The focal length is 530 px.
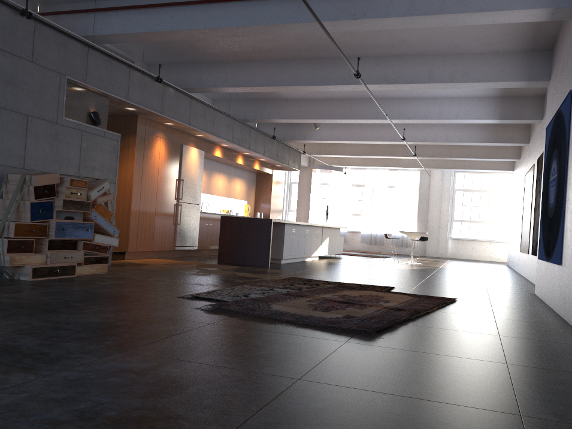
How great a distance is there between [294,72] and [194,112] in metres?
2.32

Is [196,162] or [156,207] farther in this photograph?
[196,162]

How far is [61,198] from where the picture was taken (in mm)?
6576

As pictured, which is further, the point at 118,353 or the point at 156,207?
the point at 156,207

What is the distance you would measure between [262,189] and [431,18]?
35.0 feet

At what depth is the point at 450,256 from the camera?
22.7 meters

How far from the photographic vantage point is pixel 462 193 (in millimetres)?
22742

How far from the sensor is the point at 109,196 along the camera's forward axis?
7.39 m

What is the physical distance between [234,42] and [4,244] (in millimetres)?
5209

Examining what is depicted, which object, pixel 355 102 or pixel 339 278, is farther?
pixel 355 102

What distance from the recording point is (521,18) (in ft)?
20.5

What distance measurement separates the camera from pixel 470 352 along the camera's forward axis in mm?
3761

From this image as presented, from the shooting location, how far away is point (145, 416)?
7.10 feet

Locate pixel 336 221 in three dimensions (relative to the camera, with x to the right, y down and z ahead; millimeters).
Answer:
(2310, 346, 24247)

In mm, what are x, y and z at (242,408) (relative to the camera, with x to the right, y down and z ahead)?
(-190, 850, 2315)

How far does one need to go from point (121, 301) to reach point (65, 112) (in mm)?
3897

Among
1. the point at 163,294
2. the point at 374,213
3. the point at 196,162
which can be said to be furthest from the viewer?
the point at 374,213

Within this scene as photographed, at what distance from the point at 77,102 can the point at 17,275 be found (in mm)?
2953

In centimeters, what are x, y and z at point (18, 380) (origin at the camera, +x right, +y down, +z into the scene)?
(-126, 78, 253)

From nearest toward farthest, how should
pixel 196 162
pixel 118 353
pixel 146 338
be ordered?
pixel 118 353
pixel 146 338
pixel 196 162

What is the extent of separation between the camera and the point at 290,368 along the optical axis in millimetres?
3026

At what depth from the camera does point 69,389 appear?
7.98 feet

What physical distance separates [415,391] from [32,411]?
5.87 ft
